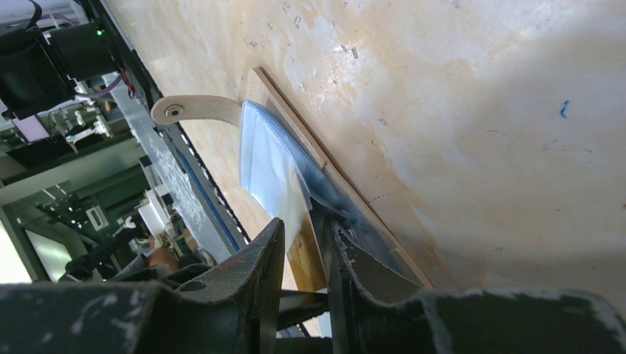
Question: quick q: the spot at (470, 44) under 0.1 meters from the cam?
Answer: Yes.

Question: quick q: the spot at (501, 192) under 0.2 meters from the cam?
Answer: Yes.

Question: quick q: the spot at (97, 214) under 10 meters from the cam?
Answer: Yes.

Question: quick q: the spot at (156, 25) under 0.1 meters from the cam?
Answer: No.

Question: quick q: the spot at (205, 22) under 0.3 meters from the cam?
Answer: Yes.

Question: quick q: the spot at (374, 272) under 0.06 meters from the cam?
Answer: No.

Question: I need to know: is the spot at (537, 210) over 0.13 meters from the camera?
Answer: No.

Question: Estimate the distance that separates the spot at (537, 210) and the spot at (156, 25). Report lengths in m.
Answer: 0.282 meters.

